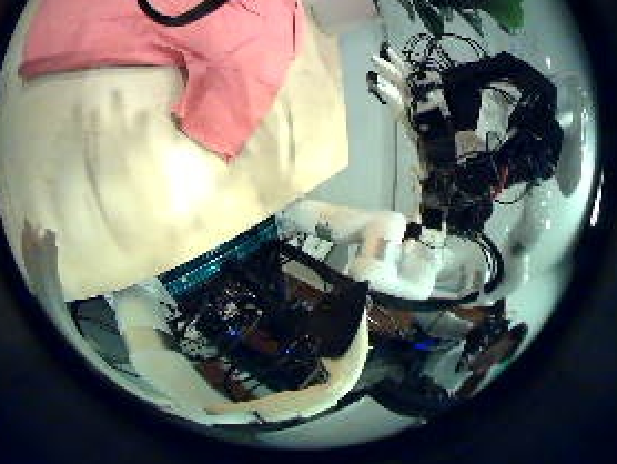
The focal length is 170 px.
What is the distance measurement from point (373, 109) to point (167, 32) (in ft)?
3.64

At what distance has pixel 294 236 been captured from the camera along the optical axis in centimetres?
55.0

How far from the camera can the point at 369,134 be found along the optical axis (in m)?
0.95

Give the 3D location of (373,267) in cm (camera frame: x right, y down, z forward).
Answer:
(11.5, 7.1, 31.8)

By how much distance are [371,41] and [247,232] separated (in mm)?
1222

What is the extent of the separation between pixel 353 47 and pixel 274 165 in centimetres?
104.4

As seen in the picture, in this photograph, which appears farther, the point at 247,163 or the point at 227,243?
the point at 227,243

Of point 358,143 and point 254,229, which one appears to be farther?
point 358,143

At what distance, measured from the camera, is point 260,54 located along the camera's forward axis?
7.67 inches

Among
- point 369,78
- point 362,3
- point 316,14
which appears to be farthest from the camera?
point 316,14

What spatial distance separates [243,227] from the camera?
35.2 cm

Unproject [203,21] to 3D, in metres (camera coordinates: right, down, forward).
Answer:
(-0.179, -0.300, 0.082)

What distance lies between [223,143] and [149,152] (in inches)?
4.83

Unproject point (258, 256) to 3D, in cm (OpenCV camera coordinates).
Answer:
(-13.5, 7.4, 49.0)

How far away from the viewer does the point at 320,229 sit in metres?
0.43

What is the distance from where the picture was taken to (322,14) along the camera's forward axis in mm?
207

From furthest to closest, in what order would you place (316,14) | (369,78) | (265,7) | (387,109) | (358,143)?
(358,143) → (387,109) → (316,14) → (265,7) → (369,78)

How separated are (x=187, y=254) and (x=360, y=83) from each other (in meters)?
1.19

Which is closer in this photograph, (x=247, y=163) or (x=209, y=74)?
(x=209, y=74)

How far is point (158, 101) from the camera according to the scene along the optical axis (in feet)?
0.42

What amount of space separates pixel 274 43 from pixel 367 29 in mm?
927

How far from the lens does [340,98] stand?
1.619 ft

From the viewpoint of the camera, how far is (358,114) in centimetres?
88.6
